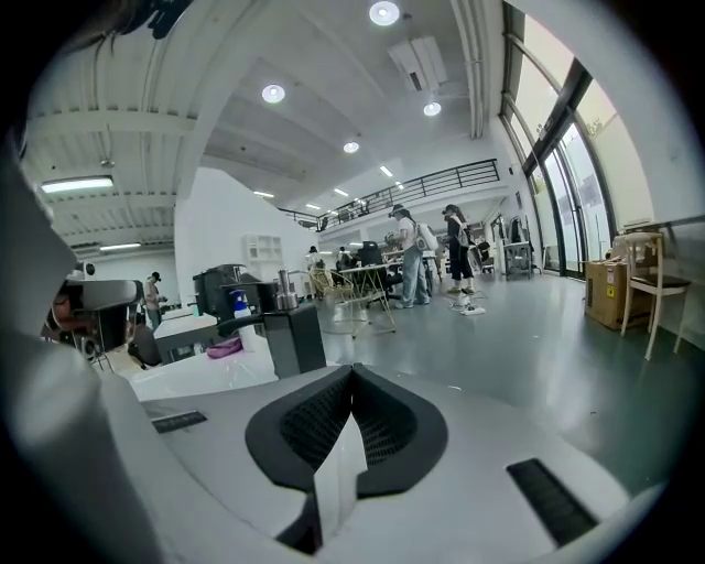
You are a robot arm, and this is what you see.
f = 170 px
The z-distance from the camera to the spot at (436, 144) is 4.26 m.
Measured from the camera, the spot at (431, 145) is 4.35 m away.
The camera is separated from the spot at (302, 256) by 4.83 m.
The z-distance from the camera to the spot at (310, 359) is 0.25 m.
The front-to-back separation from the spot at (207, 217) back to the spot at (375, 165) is 2.91 m.
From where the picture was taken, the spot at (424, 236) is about 2.12 m away.
